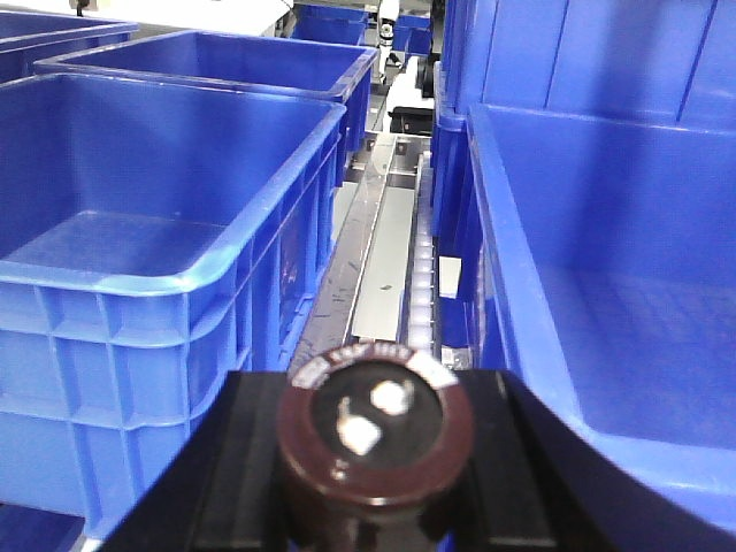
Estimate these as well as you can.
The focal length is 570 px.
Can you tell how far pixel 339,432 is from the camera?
83 mm

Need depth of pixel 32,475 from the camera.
294 mm

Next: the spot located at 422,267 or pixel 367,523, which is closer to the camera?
pixel 367,523

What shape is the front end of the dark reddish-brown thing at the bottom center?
Round

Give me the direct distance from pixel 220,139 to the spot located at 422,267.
262 mm

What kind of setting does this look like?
A workspace with storage bins

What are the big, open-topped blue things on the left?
Plastic bins

